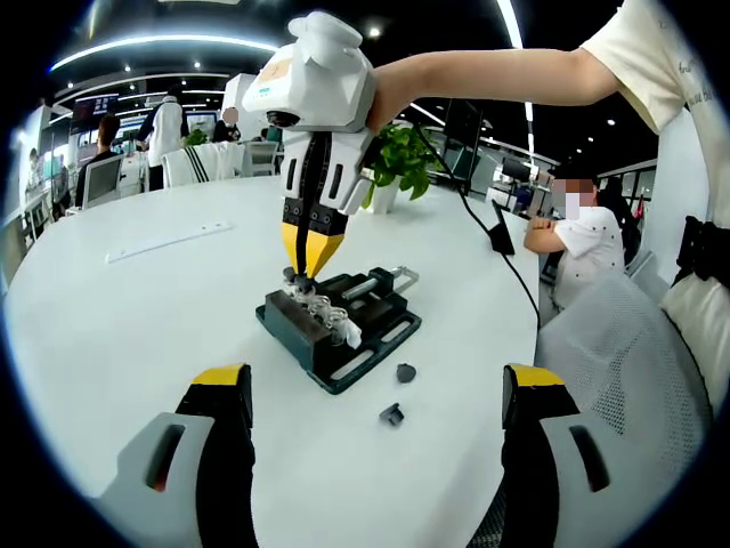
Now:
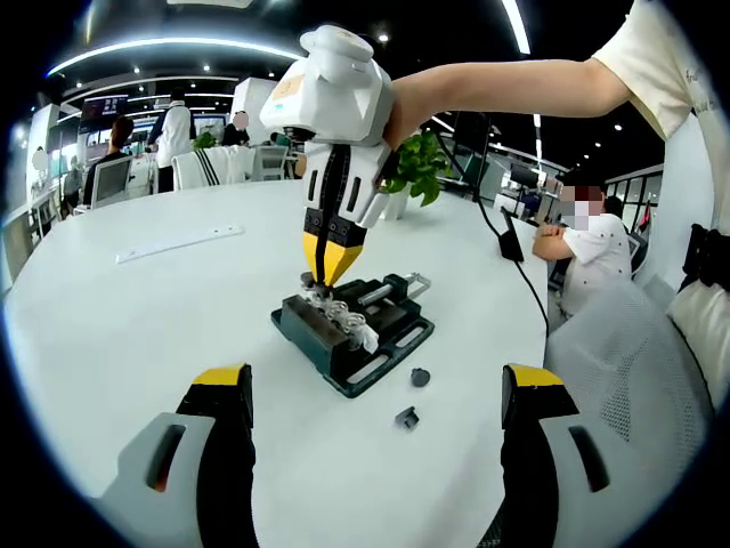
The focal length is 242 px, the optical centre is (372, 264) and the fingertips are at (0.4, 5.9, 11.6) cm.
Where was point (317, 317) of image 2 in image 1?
[300, 313]
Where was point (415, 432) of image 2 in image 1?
[401, 429]
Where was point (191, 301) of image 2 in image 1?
[178, 300]
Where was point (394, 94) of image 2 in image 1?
[376, 80]
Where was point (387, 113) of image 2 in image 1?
[370, 99]
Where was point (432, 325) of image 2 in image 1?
[419, 320]
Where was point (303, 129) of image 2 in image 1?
[289, 113]
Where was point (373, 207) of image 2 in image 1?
[356, 193]
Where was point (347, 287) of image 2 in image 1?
[332, 281]
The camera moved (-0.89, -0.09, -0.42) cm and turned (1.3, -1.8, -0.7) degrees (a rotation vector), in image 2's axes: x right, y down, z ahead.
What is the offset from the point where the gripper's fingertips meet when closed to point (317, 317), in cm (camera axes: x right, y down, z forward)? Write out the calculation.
In image 1: (300, 313)
Lens distortion: too large to triangulate
Depth ≈ 21.1 cm
Right of the camera ≈ -5.0 cm
Down from the camera ≈ 4.8 cm
Offset = (right, down, depth) - fingertips = (-5.0, 4.8, 21.1) - (0.4, 5.9, 11.6) = (-5.4, -1.1, 9.5) cm
Would the fingertips close on that exact spot? no
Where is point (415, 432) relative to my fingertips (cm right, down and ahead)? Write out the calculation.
In image 1: (401, 429)
Lens distortion: too large to triangulate
Depth ≈ 16.2 cm
Right of the camera ≈ 3.5 cm
Down from the camera ≈ 13.8 cm
Offset = (right, down, depth) - fingertips = (3.5, 13.8, 16.2) - (0.4, 5.9, 11.6) = (3.1, 7.9, 4.6) cm
Would the fingertips close on that exact spot? no
